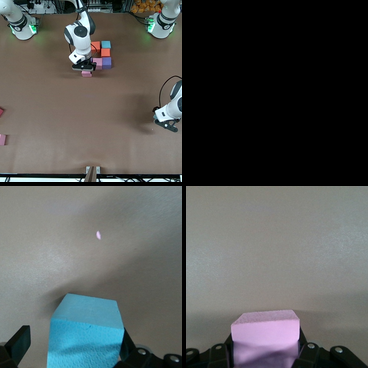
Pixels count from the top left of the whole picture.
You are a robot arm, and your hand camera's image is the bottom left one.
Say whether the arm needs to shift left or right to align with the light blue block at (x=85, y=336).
Going by the photo, right.
